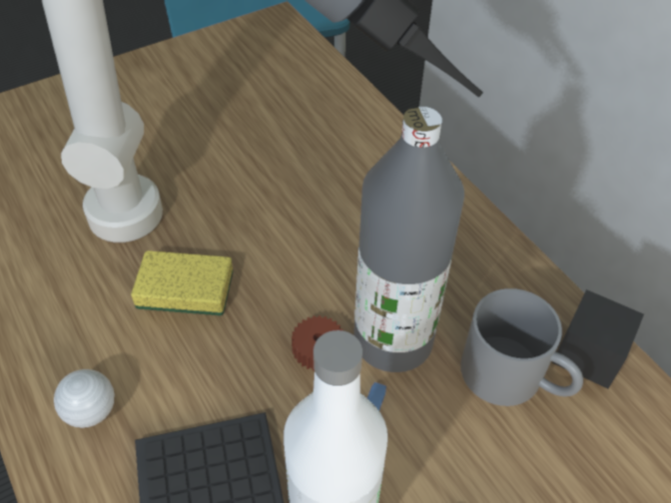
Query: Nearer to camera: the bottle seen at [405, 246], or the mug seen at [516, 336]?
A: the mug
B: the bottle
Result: B: the bottle
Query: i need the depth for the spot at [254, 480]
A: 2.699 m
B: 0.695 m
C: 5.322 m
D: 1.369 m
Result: B: 0.695 m
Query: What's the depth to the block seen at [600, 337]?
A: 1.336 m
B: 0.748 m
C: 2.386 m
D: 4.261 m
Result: B: 0.748 m
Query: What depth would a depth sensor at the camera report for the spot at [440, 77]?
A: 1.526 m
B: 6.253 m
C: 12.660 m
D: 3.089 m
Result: A: 1.526 m
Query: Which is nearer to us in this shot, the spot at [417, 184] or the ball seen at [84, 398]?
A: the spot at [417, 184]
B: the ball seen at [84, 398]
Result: A: the spot at [417, 184]
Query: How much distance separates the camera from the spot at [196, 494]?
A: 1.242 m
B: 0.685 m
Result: B: 0.685 m
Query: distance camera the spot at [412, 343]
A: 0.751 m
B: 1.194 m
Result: A: 0.751 m
